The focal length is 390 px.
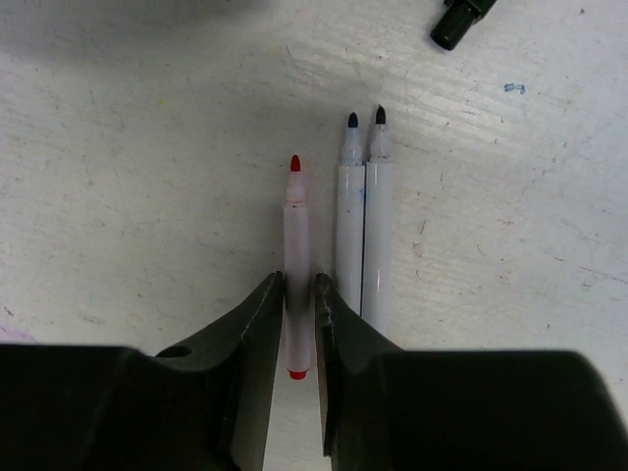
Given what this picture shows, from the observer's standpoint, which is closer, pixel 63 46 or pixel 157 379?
pixel 157 379

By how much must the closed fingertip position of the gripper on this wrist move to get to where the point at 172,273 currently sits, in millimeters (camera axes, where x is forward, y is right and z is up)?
(4, -50, 4)

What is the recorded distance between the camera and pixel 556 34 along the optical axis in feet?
0.39

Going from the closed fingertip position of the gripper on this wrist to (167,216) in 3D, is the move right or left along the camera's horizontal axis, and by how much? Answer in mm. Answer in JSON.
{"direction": "left", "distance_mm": 50}

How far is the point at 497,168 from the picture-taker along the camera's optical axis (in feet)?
0.43

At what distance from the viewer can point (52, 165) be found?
0.14 m

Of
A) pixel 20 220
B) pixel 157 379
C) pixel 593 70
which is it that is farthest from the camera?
pixel 20 220

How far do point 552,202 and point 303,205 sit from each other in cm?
8.8

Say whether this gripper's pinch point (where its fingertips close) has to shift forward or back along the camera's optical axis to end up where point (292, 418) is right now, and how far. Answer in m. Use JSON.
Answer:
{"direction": "forward", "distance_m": 0.021}

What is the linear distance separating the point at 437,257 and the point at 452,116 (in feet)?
0.17

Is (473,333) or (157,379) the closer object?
(157,379)

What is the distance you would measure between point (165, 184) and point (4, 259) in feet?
0.26

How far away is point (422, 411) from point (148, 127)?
136 mm

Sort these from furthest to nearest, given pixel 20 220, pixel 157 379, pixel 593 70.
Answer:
pixel 20 220 > pixel 593 70 > pixel 157 379

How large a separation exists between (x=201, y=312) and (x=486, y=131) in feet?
0.42

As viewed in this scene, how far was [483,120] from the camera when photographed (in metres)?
0.13

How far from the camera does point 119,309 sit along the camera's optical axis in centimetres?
16.0

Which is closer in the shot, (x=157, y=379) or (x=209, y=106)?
(x=157, y=379)

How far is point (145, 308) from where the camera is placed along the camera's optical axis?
0.521ft

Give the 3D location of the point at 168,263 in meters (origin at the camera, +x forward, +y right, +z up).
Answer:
(0.152, -0.058, -0.009)

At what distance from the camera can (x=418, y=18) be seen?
0.12 m

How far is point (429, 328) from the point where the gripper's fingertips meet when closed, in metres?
0.06

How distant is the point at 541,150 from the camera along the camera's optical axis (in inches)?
5.11

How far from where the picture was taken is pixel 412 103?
12.8 centimetres

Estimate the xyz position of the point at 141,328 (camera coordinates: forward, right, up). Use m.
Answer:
(0.162, -0.073, -0.037)

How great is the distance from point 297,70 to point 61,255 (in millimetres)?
118

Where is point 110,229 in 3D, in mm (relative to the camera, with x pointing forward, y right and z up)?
(149, -80, 5)
